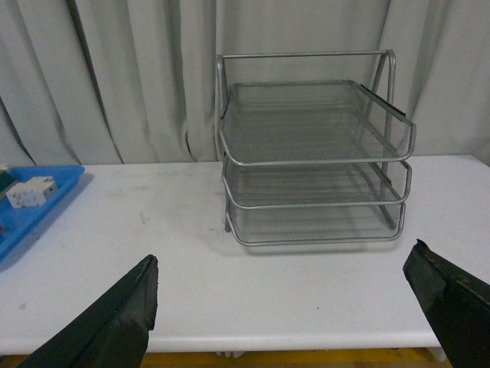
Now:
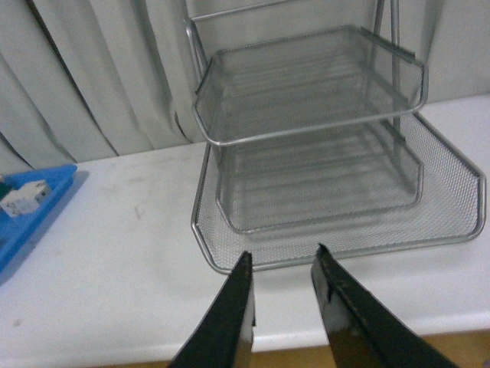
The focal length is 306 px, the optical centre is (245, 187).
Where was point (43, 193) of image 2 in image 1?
[50, 189]
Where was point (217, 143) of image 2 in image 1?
[239, 163]
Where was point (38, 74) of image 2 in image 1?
[66, 79]
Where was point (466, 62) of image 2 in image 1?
[441, 125]
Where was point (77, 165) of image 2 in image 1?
[84, 167]
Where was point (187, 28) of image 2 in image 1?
[219, 63]
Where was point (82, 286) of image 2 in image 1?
[88, 279]
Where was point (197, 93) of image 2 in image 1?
[222, 117]
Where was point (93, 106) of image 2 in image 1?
[110, 114]
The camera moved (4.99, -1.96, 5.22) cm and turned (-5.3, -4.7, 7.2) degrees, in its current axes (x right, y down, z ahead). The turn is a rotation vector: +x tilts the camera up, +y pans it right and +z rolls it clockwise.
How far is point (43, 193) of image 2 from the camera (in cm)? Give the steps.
In image 1: (50, 189)
Lens distortion: small
Without the rotation = (50, 189) rotated by (5.3, 4.7, -7.2) degrees = (84, 183)
Shift in x = 84 − 43 = 41 px
Pixels from centre = 84 − 245 = -161 px
Depth = (focal length × move right − pixels from centre × move ahead) ÷ shift = (306 × 4.99 − (-161) × 5.22) ÷ 41 = (1526.94 − (-840.42)) ÷ 41 = 2367.36 ÷ 41 = 57.7 cm
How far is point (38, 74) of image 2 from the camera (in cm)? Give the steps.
In image 1: (66, 79)
Lens distortion: small
Without the rotation = (66, 79) rotated by (5.3, 4.7, -7.2) degrees = (79, 74)
Shift in x = 79 − 38 = 41 px
Pixels from centre = 79 − 245 = -166 px
Depth = (focal length × move right − pixels from centre × move ahead) ÷ shift = (306 × 4.99 − (-166) × 5.22) ÷ 41 = (1526.94 − (-866.52)) ÷ 41 = 2393.46 ÷ 41 = 58.4 cm
